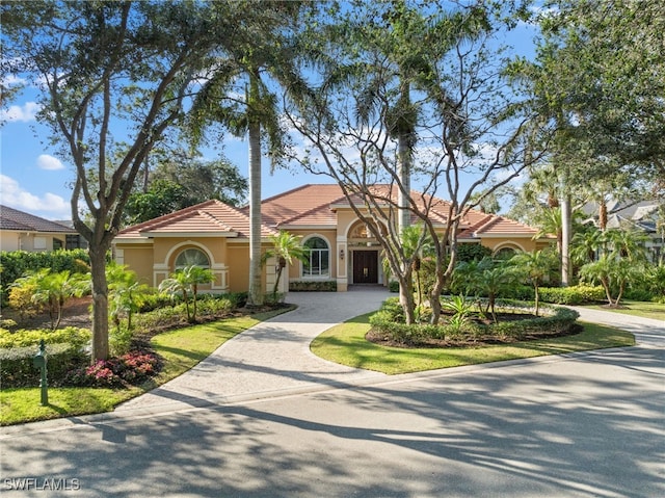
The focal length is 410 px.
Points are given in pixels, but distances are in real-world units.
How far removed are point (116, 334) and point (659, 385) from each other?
1276 centimetres

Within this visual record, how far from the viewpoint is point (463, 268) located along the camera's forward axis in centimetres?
1457

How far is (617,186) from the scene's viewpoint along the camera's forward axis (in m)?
20.8

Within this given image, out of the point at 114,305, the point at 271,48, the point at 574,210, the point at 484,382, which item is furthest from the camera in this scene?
the point at 574,210

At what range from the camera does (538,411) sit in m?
6.88

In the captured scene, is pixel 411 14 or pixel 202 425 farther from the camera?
pixel 411 14

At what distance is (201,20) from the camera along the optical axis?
8.76m

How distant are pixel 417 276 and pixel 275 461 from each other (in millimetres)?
11426

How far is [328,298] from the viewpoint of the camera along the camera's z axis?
72.1 feet

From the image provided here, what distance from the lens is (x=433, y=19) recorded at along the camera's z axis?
10.4 meters

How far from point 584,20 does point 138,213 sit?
29247 millimetres

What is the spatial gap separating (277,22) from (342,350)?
27.9 feet

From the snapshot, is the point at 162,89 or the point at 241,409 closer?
the point at 241,409

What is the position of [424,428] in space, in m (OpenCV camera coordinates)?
(1.41, 2.76, 6.24)

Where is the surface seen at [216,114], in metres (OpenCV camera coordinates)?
(-3.66, -4.23, 12.81)

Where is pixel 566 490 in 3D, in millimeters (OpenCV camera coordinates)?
(2650, 2726, 4590)

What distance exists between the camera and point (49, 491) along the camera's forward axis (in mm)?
4699

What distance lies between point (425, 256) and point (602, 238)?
11.0 meters

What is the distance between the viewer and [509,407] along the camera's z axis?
23.2ft

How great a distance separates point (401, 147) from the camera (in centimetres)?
1460

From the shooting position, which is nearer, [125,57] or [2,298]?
[125,57]

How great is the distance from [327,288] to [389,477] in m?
20.4

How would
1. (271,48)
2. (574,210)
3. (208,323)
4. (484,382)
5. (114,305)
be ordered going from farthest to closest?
(574,210) > (208,323) > (114,305) > (271,48) > (484,382)
